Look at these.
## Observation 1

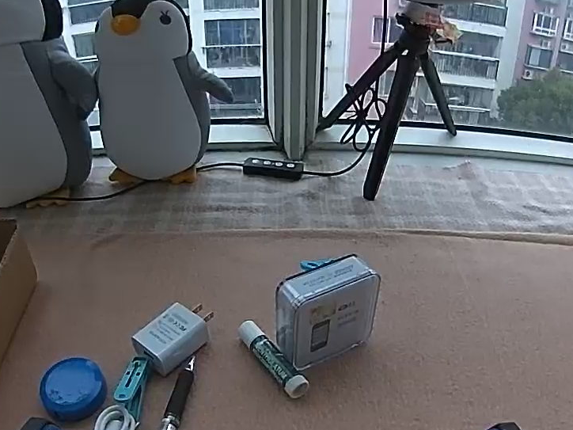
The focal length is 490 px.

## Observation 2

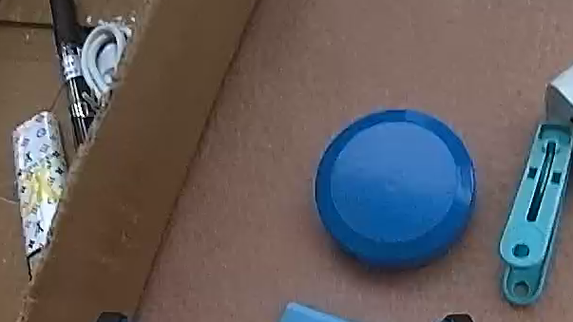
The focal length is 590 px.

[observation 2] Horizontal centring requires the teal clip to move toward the left.
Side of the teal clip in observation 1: left.
